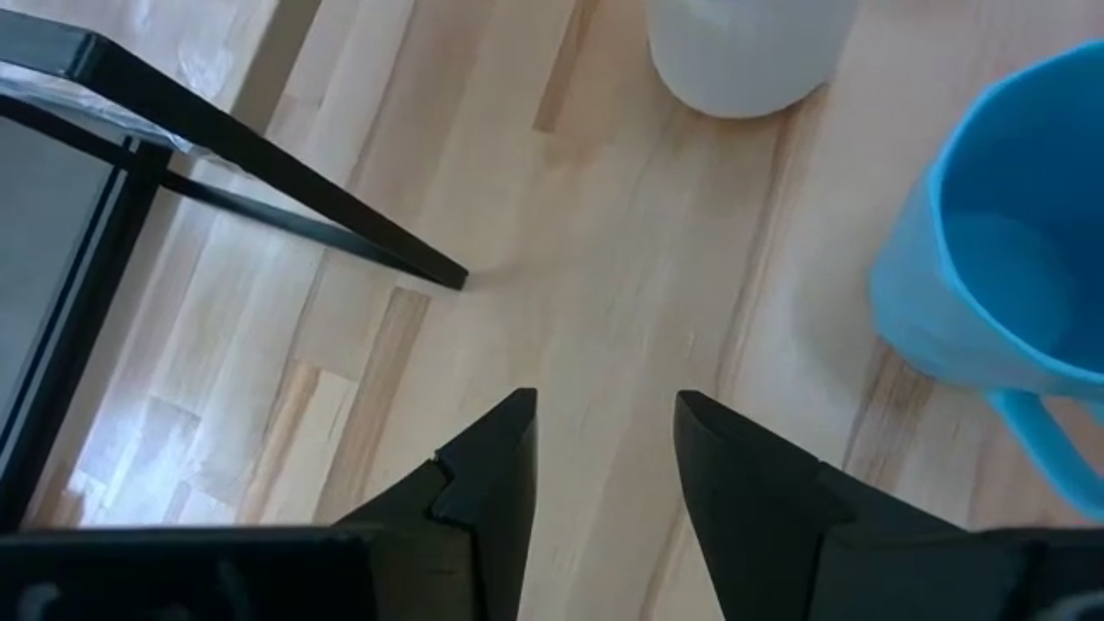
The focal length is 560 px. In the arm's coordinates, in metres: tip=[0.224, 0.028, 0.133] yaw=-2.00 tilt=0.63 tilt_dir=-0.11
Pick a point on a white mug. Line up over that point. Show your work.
White mug: at (751, 54)
Going straight down, the gripper lands at: (657, 440)
Offset right in the picture ≈ 0.046 m
Offset up in the picture ≈ 0.140 m
Picture right, in the arm's axes = (cos(yaw), sin(yaw)) = (cos(-2.00), sin(-2.00)) = (-0.416, -0.909)
Picture up, in the arm's axes = (-sin(yaw), cos(yaw)) = (0.909, -0.416)
Move = offset right × picture right + offset up × picture up = 0.046 × (-0.416, -0.909) + 0.140 × (0.909, -0.416) = (0.108, -0.100) m
New position = tip + move = (0.224, 0.028) + (0.108, -0.100) = (0.332, -0.072) m
Length of the move = √(0.108² + (-0.100)²) = 0.147 m
Lined up to begin with (within 0.02 m)? 0.147 ≥ 0.02, so no
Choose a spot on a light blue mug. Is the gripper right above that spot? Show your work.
Light blue mug: at (1018, 259)
Going straight down, the gripper lands at: (657, 440)
Offset right in the picture ≈ 0.148 m
Offset up in the picture ≈ 0.068 m
Picture right, in the arm's axes = (cos(yaw), sin(yaw)) = (cos(-2.00), sin(-2.00)) = (-0.416, -0.909)
Picture up, in the arm's axes = (-sin(yaw), cos(yaw)) = (0.909, -0.416)
Move = offset right × picture right + offset up × picture up = 0.148 × (-0.416, -0.909) + 0.068 × (0.909, -0.416) = (0.000, -0.163) m
New position = tip + move = (0.224, 0.028) + (0.000, -0.163) = (0.224, -0.135) m
Length of the move = √(0.000² + (-0.163)²) = 0.163 m
Lined up (within 0.02 m)? 0.163 ≥ 0.02, so no
